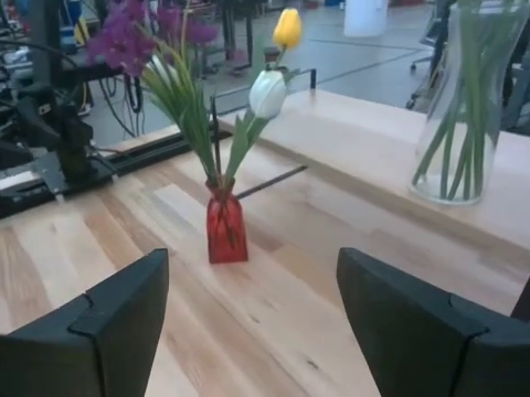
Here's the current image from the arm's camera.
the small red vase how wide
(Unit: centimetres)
~4.6 cm.
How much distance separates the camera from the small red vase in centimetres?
~45.7 cm.
